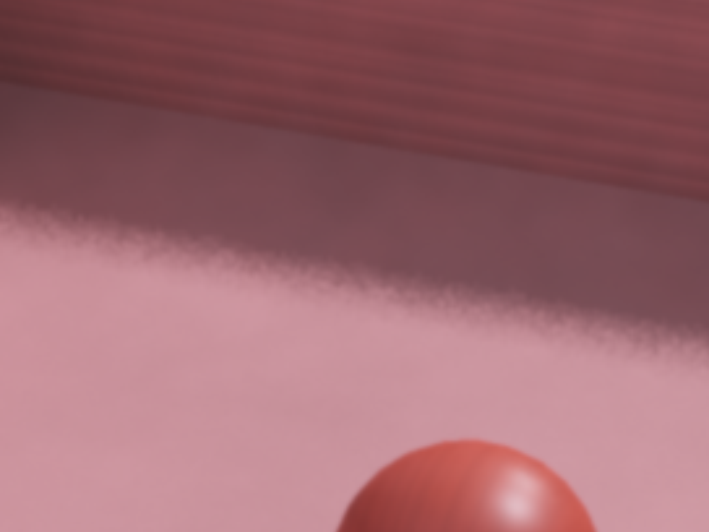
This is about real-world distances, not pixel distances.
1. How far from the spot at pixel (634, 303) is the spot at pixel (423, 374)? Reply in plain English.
It comes to 0.045 meters.
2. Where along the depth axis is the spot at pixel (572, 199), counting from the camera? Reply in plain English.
About 0.537 meters.
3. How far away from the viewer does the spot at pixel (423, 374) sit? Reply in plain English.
0.483 meters, roughly.
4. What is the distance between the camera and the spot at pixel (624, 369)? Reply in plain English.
It's roughly 0.483 meters from the lens.
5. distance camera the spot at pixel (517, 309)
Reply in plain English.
0.502 meters from the camera.
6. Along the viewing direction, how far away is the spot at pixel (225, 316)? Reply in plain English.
It's about 0.502 meters away.
